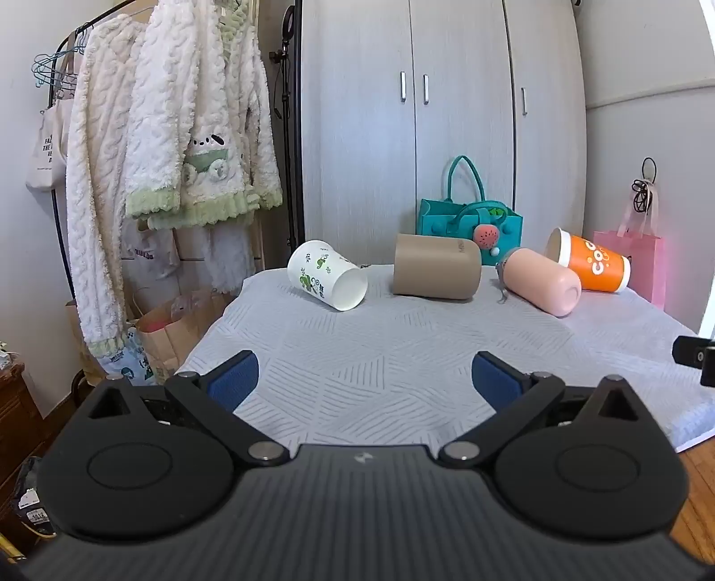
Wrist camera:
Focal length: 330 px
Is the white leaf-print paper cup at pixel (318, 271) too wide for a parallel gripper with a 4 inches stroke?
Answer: no
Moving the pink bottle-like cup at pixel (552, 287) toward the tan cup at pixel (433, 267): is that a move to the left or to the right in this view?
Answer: left
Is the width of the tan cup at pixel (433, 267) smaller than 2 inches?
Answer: no
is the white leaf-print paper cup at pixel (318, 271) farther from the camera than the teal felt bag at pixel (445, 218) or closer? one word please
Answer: closer
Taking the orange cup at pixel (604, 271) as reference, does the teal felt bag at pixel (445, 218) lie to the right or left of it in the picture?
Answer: left
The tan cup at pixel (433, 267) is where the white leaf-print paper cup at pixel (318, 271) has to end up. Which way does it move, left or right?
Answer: right
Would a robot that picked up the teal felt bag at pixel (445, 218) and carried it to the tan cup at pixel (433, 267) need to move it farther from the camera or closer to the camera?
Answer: closer
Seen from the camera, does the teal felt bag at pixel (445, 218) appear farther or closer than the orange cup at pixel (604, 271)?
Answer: farther
